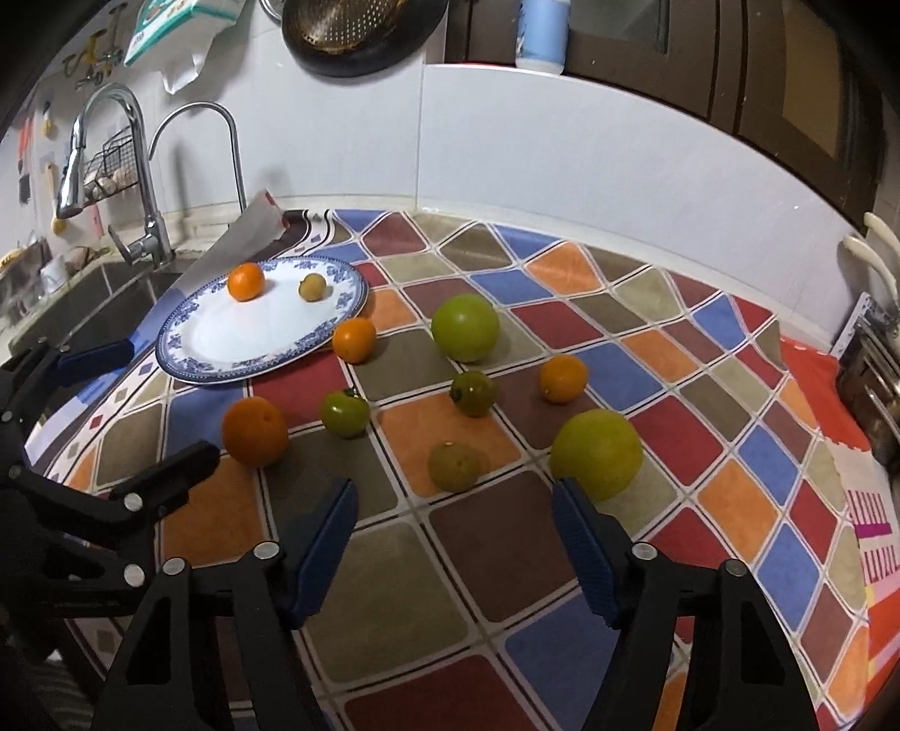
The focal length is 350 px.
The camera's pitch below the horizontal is 41°.
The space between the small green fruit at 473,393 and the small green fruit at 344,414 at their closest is 2.0 inches.
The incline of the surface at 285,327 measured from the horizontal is 4°.
